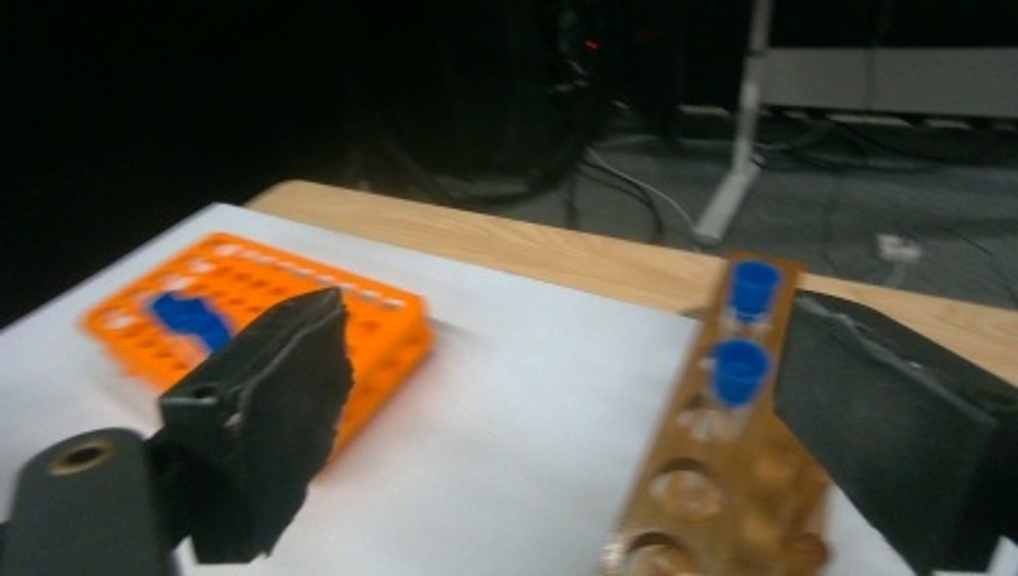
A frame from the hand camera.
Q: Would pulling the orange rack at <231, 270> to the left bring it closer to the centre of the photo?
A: no
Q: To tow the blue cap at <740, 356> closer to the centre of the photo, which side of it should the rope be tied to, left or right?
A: left
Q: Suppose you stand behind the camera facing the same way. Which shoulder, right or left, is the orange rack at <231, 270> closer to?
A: left
